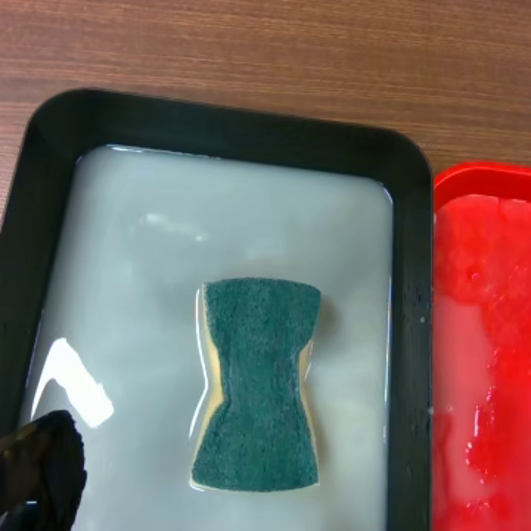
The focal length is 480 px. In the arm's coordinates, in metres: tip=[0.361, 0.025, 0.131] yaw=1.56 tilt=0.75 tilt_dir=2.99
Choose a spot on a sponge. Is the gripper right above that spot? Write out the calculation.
Sponge: at (255, 452)
Where the gripper would land: (283, 420)
Error right in the picture ≈ -0.012 m
Error up in the picture ≈ -0.012 m
Picture right, in the arm's axes = (cos(yaw), sin(yaw)) = (cos(1.56), sin(1.56)) = (0.011, 1.000)
Picture up, in the arm's axes = (-sin(yaw), cos(yaw)) = (-1.000, 0.011)
Move = error right · picture right + error up · picture up = -0.012 · (0.011, 1.000) + (-0.012) · (-1.000, 0.011) = (0.012, -0.012) m
New position = tip + move = (0.361, 0.025) + (0.012, -0.012) = (0.373, 0.013) m
Distance to move = √(0.012² + (-0.012)²) = 0.017 m
Lined up (within 0.02 m)? 0.017 < 0.02, so yes
